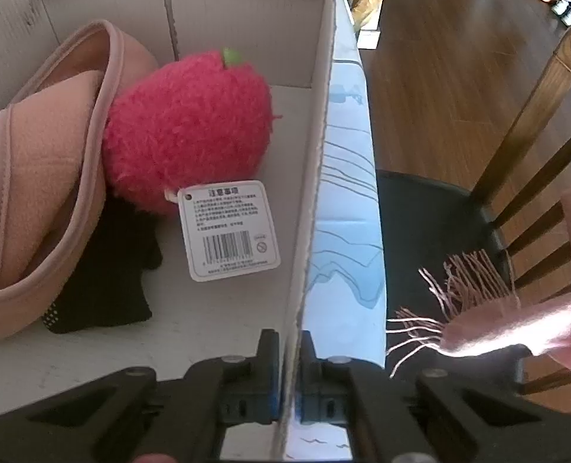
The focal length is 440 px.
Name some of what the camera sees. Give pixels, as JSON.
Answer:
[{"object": "box", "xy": [316, 164]}]

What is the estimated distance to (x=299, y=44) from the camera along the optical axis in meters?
0.28

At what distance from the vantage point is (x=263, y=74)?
0.31 meters

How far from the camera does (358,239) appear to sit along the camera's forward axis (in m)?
0.26

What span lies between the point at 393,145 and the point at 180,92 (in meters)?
1.15

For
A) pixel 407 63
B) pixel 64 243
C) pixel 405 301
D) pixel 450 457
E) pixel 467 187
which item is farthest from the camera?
pixel 407 63

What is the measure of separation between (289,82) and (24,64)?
196mm

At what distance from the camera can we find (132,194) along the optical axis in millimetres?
205

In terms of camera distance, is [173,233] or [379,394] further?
[173,233]

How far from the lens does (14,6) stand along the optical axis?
22.8 centimetres

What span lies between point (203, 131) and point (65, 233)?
7.9 cm

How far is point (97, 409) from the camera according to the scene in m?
0.08

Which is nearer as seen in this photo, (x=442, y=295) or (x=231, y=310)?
(x=231, y=310)

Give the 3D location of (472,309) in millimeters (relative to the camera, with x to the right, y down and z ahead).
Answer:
(257, 107, 563)

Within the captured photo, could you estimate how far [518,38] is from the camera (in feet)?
5.30

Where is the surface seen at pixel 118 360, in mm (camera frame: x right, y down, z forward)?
(-89, 69, 217)

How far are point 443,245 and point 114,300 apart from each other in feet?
1.77

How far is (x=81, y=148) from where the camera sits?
0.639 ft
